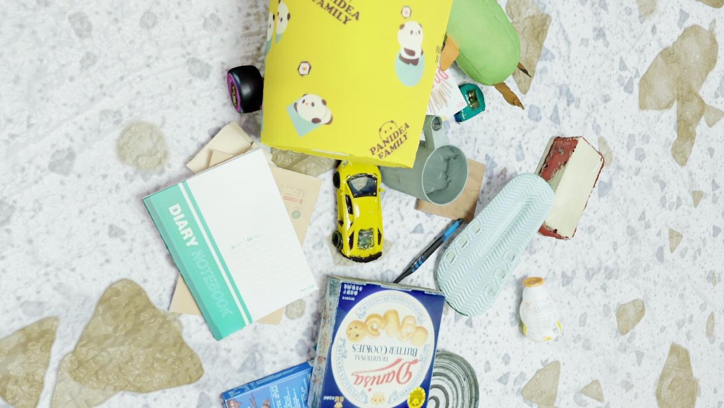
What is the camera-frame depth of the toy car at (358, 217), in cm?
73.1
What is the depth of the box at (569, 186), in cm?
88.7
